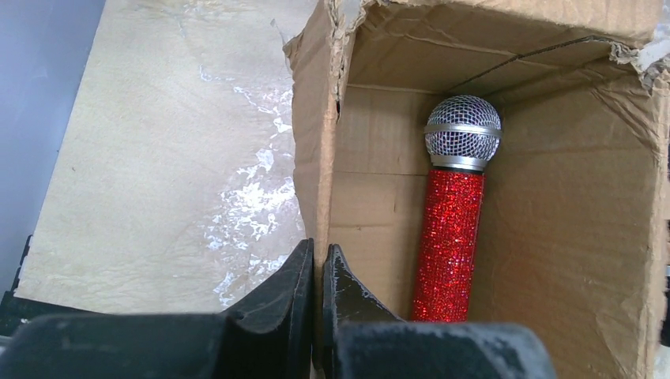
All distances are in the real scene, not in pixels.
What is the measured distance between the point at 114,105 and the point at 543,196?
1.185ft

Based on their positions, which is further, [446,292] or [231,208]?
[231,208]

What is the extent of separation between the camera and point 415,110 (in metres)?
0.252

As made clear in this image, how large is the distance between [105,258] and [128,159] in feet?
0.300

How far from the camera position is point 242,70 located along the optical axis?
12.80 inches

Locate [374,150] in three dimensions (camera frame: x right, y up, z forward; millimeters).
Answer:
(26, 30, 252)

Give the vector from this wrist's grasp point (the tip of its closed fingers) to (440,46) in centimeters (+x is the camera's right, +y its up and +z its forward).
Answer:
(5.8, 9.7, 2.3)

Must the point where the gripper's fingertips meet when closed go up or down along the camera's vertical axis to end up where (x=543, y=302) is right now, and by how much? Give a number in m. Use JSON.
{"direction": "down", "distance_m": 0.042}

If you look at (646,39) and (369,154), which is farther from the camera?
(369,154)

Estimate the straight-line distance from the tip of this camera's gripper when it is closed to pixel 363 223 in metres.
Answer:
0.111

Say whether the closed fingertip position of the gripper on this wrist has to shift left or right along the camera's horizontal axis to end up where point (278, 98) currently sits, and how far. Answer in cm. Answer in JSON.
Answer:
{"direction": "left", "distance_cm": 5.1}

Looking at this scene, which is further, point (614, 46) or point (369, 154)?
point (369, 154)

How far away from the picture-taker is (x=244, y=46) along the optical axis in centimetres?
32.8

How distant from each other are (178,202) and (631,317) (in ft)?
1.069

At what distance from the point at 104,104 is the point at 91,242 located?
127 millimetres

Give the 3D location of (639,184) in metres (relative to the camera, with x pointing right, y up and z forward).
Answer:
(0.142, 0.003, 0.159)

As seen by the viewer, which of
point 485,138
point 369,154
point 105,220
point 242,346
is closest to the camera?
point 242,346

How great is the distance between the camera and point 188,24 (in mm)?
326

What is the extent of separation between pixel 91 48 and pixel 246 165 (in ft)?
0.611

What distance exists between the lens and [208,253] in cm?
30.7

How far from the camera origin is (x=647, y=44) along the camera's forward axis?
6.01 inches

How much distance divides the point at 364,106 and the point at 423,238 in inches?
4.13

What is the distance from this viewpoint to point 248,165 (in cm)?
31.7

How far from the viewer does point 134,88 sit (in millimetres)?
317

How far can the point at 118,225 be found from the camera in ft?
1.000

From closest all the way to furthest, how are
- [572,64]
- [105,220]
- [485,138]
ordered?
[572,64] → [485,138] → [105,220]

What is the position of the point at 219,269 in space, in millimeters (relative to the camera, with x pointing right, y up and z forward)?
(-108, -71, 307)
